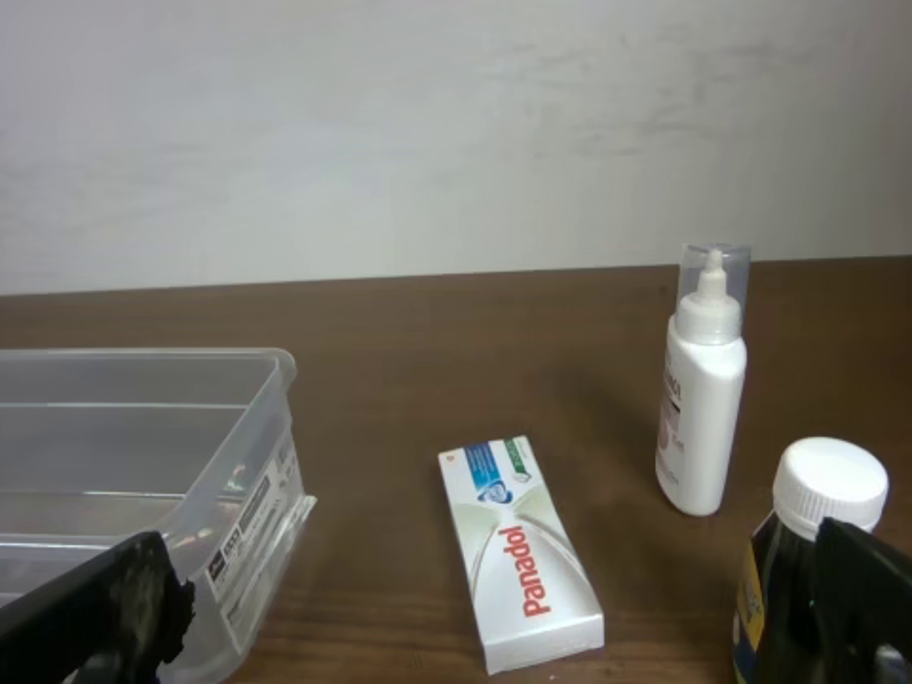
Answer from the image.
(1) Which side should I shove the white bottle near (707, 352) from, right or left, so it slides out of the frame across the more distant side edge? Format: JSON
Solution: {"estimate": "right"}
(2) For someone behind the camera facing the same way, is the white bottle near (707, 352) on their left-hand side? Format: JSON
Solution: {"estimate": "no"}
